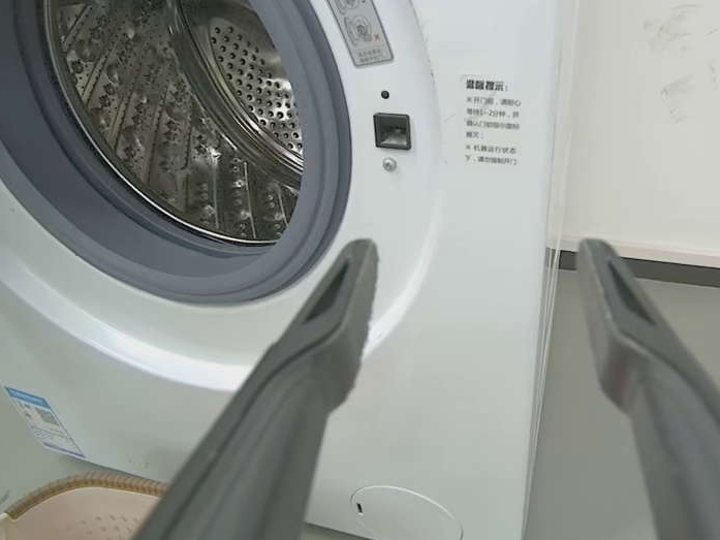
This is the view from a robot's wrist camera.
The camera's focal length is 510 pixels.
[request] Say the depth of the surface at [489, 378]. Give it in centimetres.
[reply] 36.9
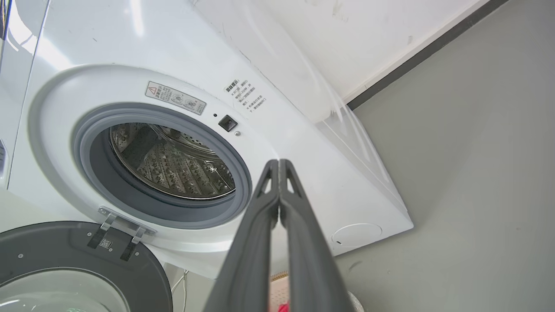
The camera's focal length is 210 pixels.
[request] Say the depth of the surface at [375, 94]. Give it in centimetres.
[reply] 90.0
